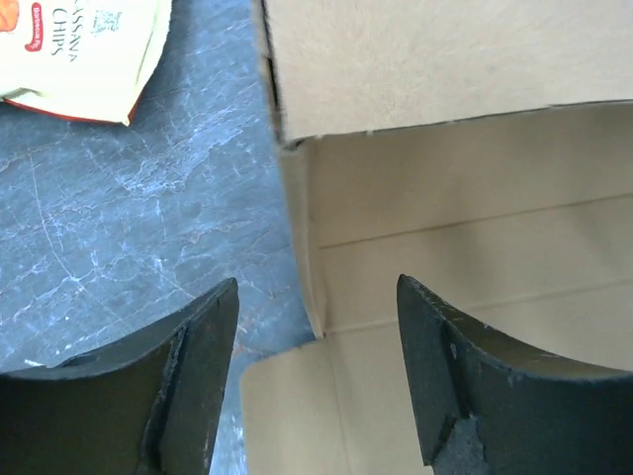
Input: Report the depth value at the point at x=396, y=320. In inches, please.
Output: 9.8 inches
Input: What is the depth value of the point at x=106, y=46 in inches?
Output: 11.5 inches
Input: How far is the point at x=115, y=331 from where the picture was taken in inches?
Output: 9.9 inches
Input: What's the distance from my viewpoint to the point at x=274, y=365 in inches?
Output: 9.6 inches
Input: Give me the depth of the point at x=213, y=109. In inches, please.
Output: 12.1 inches
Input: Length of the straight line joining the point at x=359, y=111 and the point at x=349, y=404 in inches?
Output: 7.7 inches
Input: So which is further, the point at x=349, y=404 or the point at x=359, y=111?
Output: The point at x=349, y=404
